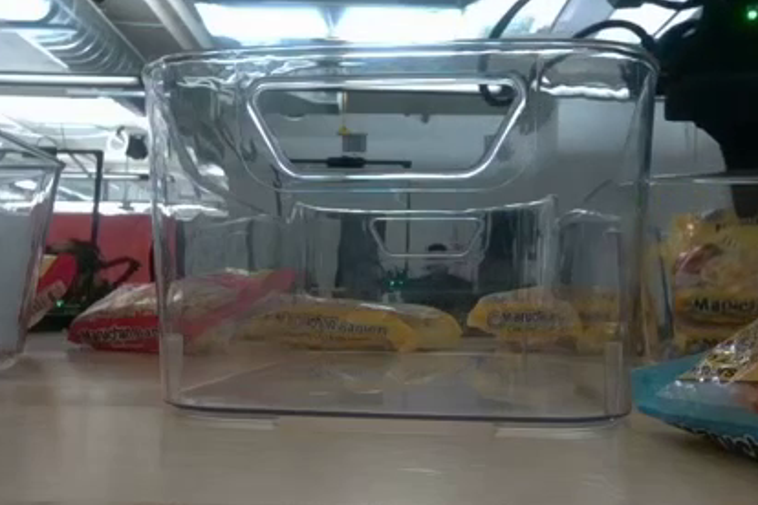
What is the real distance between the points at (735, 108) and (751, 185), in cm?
9.3
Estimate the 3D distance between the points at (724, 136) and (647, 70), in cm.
6.9
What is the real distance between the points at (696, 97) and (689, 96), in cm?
0.4
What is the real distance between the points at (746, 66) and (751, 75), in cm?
6.4
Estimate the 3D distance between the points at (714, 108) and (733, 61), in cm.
7.2
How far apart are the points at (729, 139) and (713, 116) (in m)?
0.069
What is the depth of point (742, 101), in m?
0.339
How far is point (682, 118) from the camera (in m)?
0.365
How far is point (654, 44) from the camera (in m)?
0.414
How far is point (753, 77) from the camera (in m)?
0.336
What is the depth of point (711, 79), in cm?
35.1
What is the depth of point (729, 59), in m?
0.399
